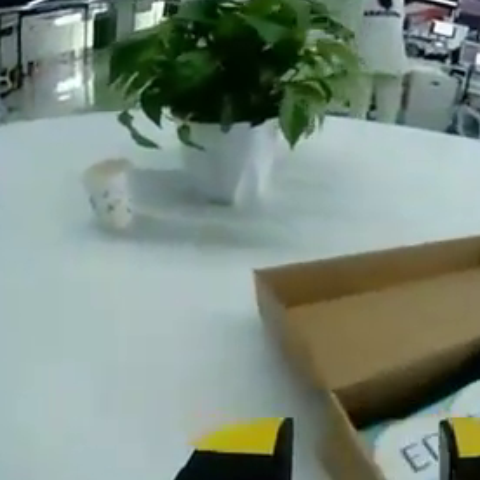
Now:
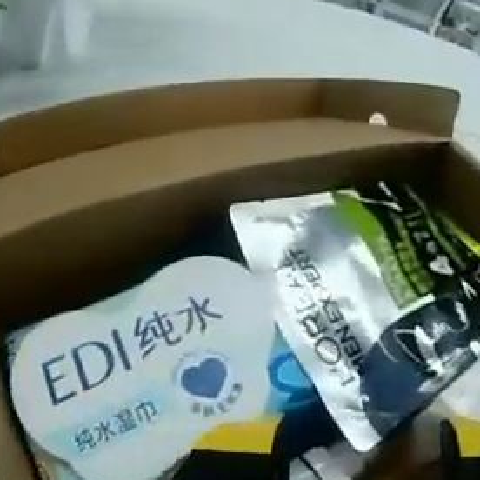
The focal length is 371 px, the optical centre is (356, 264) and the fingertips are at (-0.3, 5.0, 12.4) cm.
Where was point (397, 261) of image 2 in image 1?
out of view
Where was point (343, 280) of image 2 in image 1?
out of view
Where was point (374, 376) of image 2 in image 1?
out of view
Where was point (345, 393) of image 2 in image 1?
out of view
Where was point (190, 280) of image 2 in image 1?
out of view
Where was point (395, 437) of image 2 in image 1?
out of view
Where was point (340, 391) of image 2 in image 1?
out of view
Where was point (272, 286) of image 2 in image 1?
out of view
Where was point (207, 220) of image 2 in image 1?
[478, 356]
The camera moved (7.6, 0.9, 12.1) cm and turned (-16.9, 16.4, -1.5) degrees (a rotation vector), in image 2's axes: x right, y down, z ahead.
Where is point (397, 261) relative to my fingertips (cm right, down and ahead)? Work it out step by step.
Same point in image 1: out of view, so can't triangulate
Depth by eye ≈ 19.5 cm
Right of the camera = (x − centre x) × depth / focal length = (397 − 356) × 19.5 / 371 = 2.2 cm
Down from the camera = (y − centre y) × depth / focal length = (261 − 264) × 19.5 / 371 = -0.2 cm
From the fingertips = (right, down, depth) − fingertips = (2.2, -0.2, 19.5) − (-0.3, 5.0, 12.4) = (2.5, -5.2, 7.1) cm
Would the fingertips close on that exact spot? no
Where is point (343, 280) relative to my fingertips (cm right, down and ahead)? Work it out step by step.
Same point in image 1: out of view, so can't triangulate
Depth by eye ≈ 16.9 cm
Right of the camera = (x − centre x) × depth / focal length = (343 − 356) × 16.9 / 371 = -0.6 cm
Down from the camera = (y − centre y) × depth / focal length = (280 − 264) × 16.9 / 371 = 0.7 cm
From the fingertips = (right, down, depth) − fingertips = (-0.6, 0.7, 16.9) − (-0.3, 5.0, 12.4) = (-0.3, -4.3, 4.5) cm
Would the fingertips close on that exact spot? no
